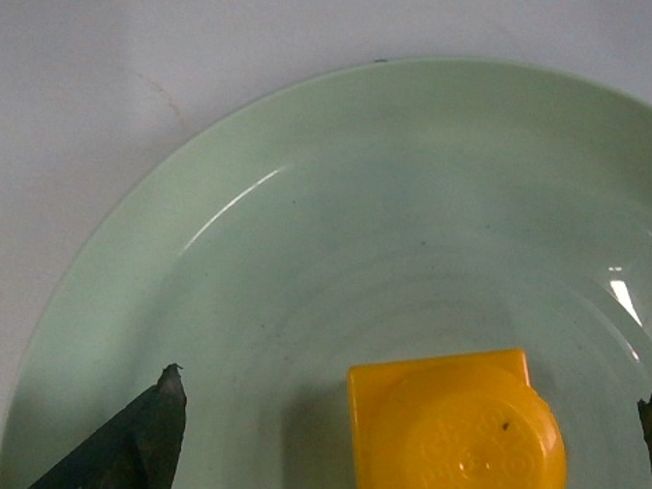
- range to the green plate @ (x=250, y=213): 13.6 cm
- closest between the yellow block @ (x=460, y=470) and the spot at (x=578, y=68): The yellow block @ (x=460, y=470)
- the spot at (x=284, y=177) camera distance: 13.8 cm
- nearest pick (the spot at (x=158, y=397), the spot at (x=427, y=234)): The spot at (x=158, y=397)
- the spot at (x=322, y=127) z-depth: 13.6 cm
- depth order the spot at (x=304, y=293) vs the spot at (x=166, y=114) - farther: The spot at (x=166, y=114)
